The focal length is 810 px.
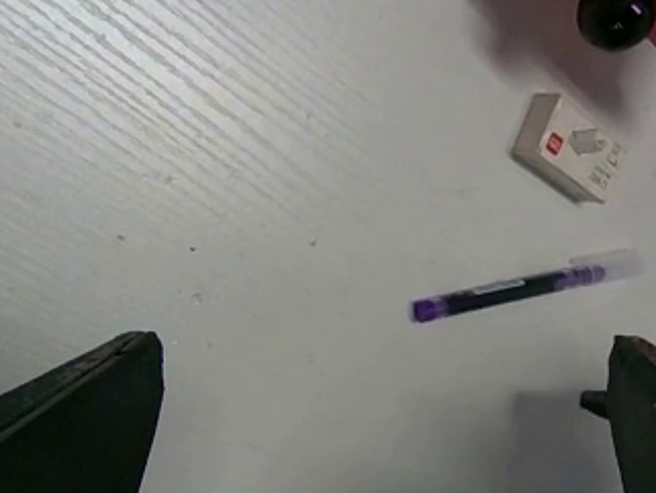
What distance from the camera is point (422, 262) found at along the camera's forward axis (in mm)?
340

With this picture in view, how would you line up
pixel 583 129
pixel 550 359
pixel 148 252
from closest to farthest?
pixel 148 252
pixel 583 129
pixel 550 359

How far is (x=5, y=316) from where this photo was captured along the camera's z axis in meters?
0.260

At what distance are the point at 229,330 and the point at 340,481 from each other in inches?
3.37

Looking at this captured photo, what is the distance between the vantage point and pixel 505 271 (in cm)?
36.5

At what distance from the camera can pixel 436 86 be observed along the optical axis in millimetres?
332

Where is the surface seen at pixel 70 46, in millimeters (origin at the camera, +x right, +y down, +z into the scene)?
(-79, -62, 259)

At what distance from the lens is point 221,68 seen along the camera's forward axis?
0.285 metres

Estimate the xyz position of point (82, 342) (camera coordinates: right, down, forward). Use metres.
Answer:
(-0.080, 0.032, 0.273)

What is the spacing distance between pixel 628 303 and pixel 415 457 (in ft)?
0.490

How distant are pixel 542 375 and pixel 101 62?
0.248 meters

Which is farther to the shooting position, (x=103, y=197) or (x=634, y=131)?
(x=634, y=131)

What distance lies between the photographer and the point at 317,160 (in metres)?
0.309

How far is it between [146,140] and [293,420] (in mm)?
121

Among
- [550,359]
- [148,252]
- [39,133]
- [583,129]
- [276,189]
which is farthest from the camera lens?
[550,359]

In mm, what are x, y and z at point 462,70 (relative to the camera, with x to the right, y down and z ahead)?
(57, -74, 338)

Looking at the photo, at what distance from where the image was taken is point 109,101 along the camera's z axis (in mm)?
267

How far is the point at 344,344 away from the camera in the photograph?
32.6 cm

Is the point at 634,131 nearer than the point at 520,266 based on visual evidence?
No

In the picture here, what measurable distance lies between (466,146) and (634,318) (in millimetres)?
153

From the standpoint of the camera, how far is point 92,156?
0.267 meters

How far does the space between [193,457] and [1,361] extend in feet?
0.252

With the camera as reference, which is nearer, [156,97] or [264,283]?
[156,97]
